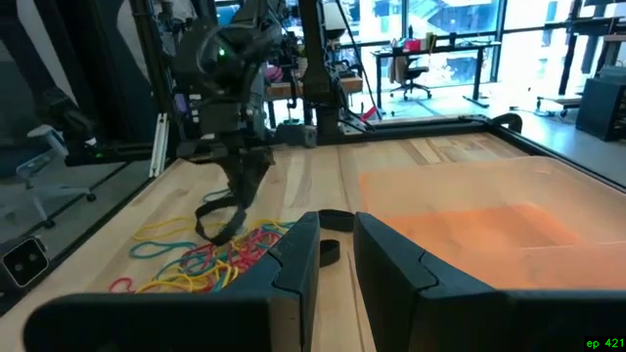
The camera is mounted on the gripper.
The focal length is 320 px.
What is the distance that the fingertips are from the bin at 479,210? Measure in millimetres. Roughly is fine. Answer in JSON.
{"value_mm": 387}

